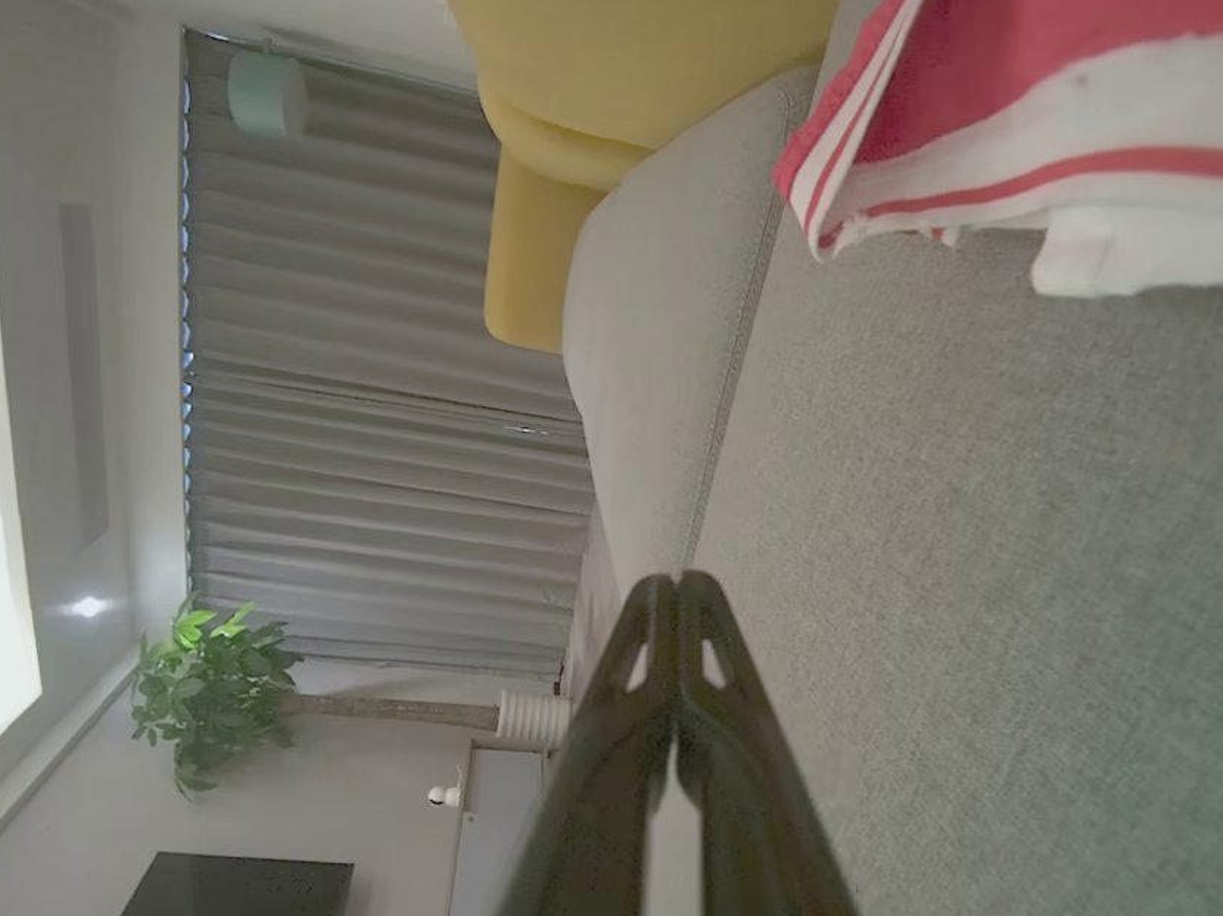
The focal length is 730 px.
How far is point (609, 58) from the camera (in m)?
0.822
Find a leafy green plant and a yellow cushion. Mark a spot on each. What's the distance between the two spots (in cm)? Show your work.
Leafy green plant: pixel (212, 688), depth ≈ 306.0 cm
Yellow cushion: pixel (540, 209), depth ≈ 257.8 cm
Gap in the image plane ≈ 233.8 cm
Depth gap = 306.0 − 257.8 = 48.2 cm
Straight-line distance = √(gap in the image plane² + depth gap²) = √(233.8² + 48.2²) = 238.7 cm
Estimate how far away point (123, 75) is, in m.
2.878
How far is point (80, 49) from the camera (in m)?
2.679
